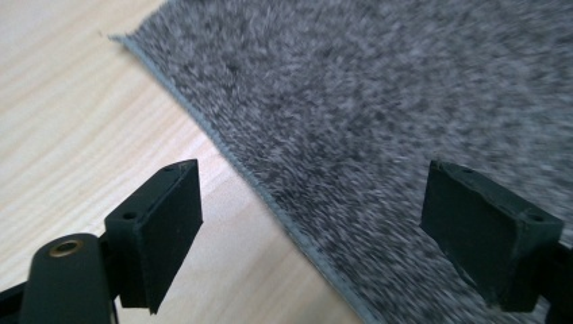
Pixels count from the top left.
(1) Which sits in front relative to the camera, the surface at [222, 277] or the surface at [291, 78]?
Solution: the surface at [222, 277]
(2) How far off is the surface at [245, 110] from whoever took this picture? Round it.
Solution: 0.17 m
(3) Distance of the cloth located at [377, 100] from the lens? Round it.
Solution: 0.16 m
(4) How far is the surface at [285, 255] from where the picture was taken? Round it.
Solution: 0.13 m
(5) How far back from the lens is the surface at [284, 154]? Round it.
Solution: 0.15 m
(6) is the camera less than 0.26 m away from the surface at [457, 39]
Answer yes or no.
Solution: yes
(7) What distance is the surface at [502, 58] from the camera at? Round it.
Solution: 0.17 m
